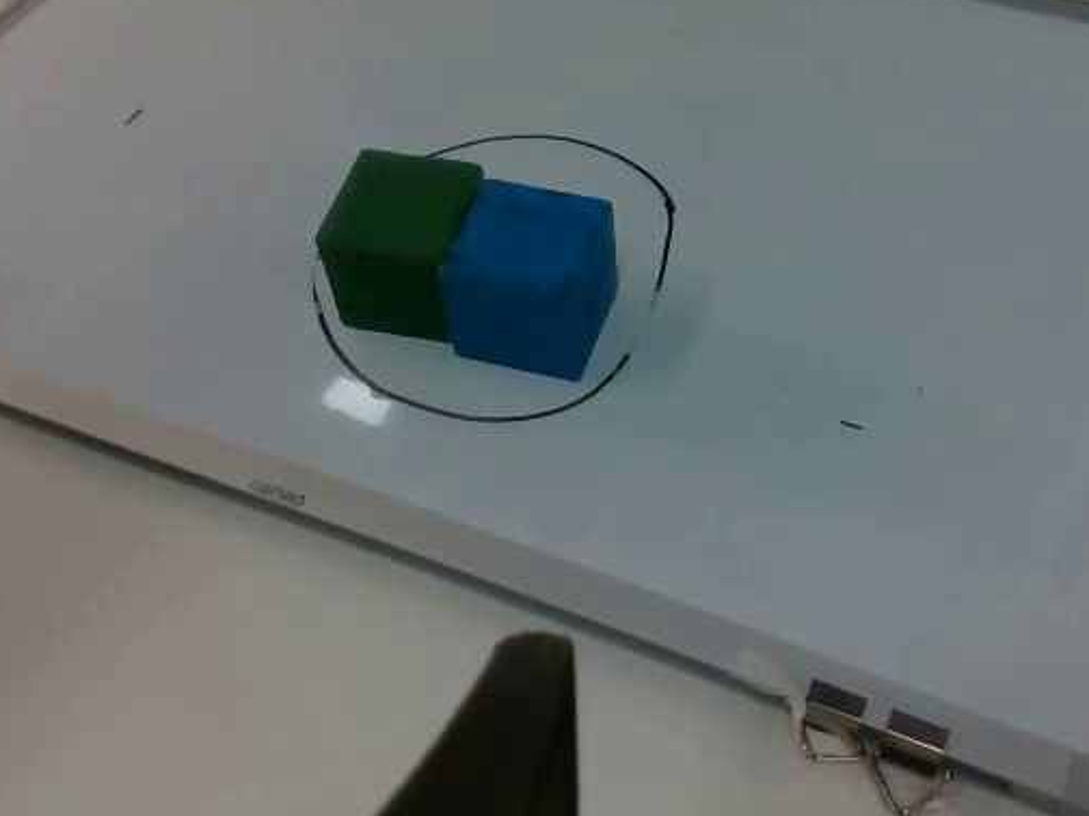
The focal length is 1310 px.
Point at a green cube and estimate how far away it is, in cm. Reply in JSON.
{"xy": [396, 216], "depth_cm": 48.1}
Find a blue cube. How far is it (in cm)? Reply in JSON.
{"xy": [530, 270], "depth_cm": 45.9}
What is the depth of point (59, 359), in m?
0.509
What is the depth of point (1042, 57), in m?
0.610
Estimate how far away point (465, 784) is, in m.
0.090
